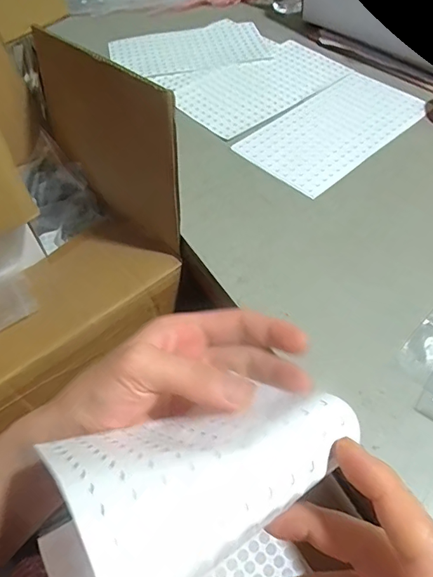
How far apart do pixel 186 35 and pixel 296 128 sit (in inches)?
11.11

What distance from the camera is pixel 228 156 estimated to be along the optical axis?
1.720ft

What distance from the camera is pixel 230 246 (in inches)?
17.56

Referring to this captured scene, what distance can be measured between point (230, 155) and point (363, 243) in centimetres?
19.0

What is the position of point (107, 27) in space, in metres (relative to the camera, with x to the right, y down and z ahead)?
(-0.173, -0.414, 0.720)

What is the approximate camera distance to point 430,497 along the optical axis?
11.85 inches

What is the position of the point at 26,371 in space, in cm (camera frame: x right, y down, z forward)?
(-17.7, 7.7, 42.4)

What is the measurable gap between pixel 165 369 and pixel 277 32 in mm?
629

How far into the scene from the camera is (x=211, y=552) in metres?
0.162

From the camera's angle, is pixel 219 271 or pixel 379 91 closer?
pixel 219 271

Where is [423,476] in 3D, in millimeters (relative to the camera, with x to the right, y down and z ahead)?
(140, 128, 308)

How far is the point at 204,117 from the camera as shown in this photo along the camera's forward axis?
0.560 m

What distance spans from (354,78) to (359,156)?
16.2 cm

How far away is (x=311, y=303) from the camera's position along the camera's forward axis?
40.1 cm

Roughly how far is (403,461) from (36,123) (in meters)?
0.599

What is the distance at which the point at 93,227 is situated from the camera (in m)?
0.571

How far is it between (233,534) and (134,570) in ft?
0.125

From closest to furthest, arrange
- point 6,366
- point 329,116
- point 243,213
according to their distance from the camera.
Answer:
point 6,366, point 243,213, point 329,116

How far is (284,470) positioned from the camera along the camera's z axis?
0.605 feet

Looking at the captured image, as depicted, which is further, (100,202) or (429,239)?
(100,202)

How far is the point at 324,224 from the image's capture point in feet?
1.492

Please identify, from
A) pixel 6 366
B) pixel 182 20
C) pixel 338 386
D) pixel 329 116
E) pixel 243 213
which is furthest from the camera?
pixel 182 20

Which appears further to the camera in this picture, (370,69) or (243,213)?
(370,69)
